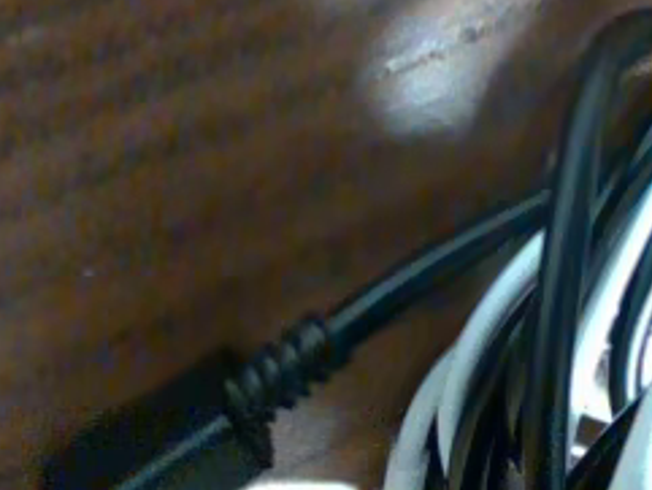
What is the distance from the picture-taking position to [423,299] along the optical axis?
9.4 centimetres

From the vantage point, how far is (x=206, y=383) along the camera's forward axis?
0.297ft

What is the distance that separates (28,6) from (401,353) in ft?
0.157

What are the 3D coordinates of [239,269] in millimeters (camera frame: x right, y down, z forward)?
(-8, 2, 89)

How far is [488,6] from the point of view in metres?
0.081

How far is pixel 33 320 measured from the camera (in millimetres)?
87

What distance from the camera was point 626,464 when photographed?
7.0 centimetres

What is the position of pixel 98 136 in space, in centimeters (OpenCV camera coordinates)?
(-1.8, -0.9, 8.0)

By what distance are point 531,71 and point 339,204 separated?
23 mm

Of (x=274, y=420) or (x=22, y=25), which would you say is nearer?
(x=22, y=25)

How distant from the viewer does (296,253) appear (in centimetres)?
8.9

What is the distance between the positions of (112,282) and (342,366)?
0.076 ft

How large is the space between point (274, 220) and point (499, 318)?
0.024m

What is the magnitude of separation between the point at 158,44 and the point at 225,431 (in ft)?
0.117

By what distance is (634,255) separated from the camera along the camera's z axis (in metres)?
0.082

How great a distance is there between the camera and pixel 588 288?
3.30 inches

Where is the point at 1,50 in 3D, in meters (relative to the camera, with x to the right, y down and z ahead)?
(-0.024, -0.015, 0.076)

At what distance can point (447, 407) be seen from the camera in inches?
3.64
